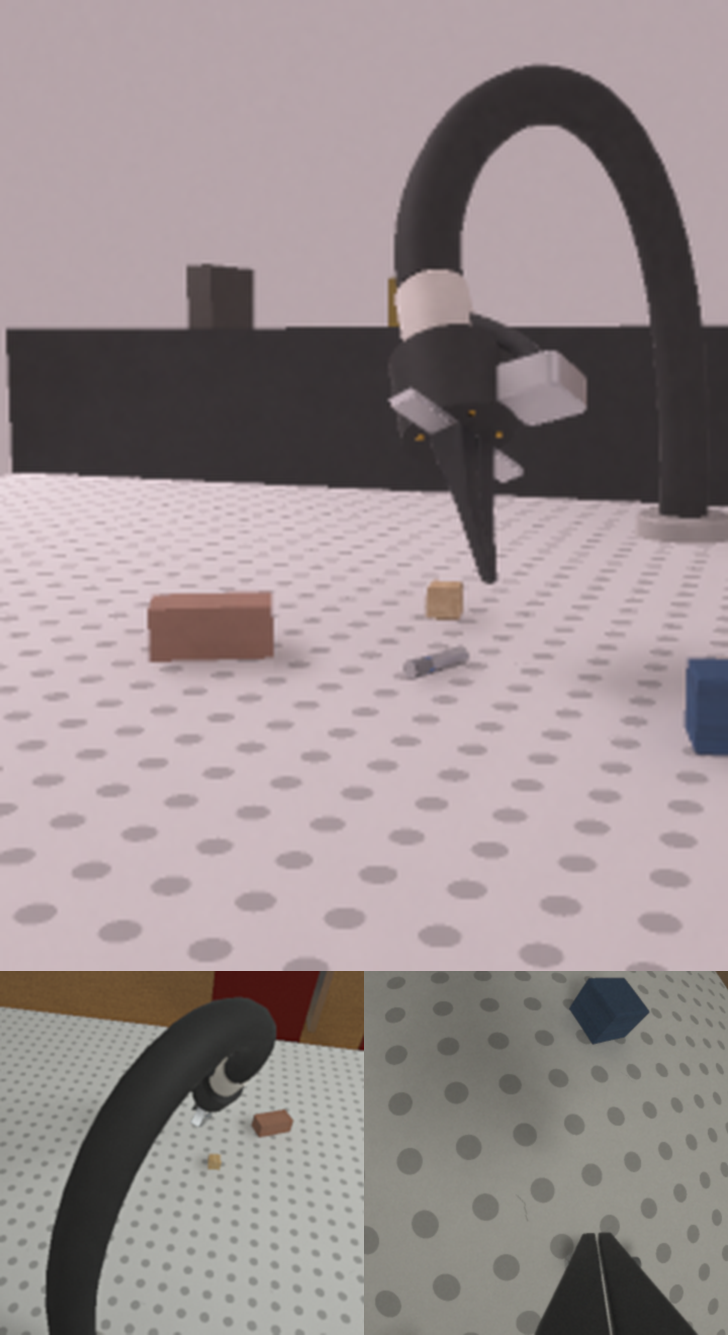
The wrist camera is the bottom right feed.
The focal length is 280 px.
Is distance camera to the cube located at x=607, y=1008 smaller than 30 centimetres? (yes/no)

yes

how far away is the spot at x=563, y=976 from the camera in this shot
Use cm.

Depth: 20.7 centimetres.

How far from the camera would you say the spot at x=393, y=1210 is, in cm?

Approximately 12.4 centimetres.

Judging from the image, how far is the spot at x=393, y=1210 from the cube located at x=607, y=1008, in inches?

They're about 6.7 inches apart.

